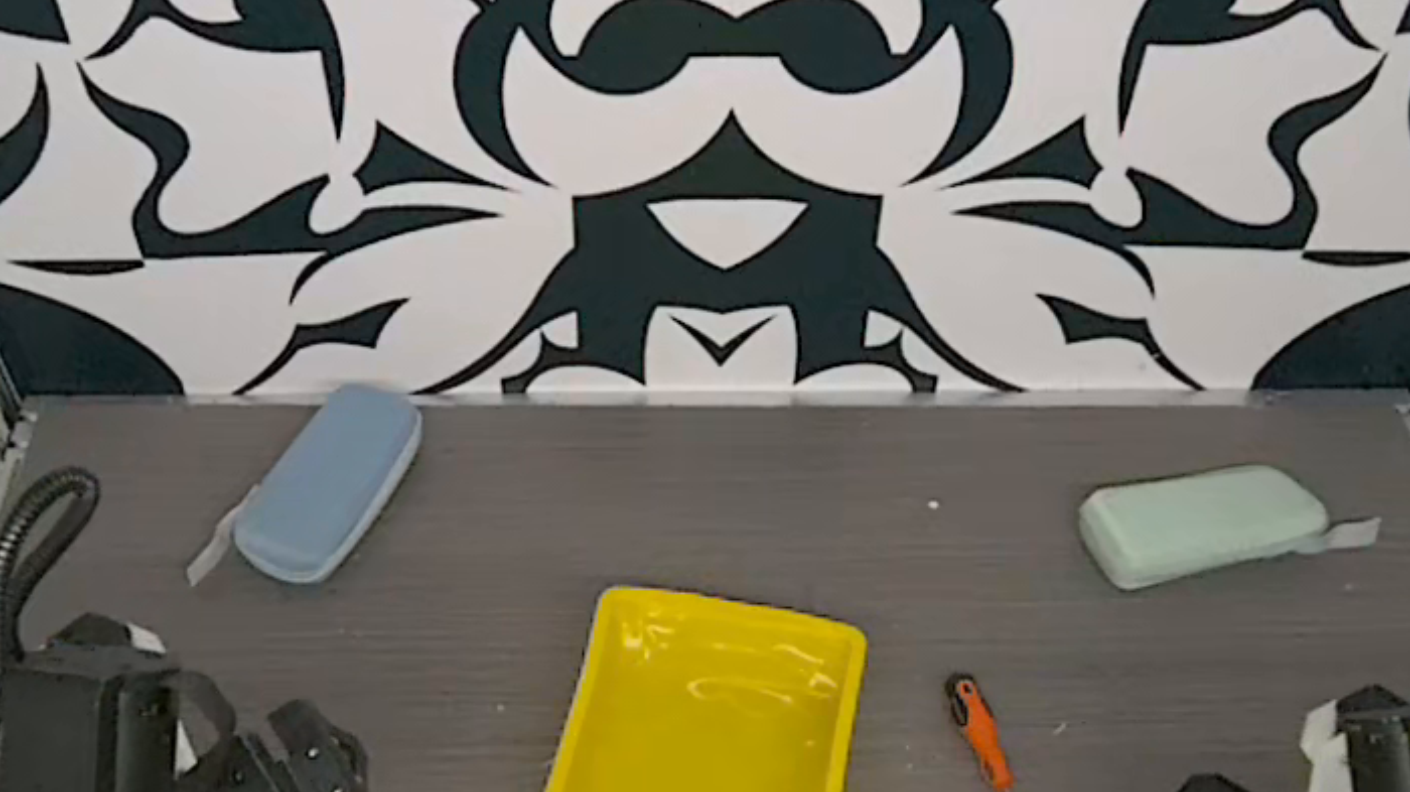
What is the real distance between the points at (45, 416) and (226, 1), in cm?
40.1
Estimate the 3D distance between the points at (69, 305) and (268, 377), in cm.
16.3
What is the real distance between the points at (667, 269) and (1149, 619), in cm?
44.6
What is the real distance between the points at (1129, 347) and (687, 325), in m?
0.362
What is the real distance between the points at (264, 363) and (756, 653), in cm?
50.1
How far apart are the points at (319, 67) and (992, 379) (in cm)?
58.9
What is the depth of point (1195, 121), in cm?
109.5
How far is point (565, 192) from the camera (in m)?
1.139
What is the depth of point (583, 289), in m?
1.188
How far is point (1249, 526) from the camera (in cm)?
112.0
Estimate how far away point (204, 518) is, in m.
1.121
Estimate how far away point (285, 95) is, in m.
1.069
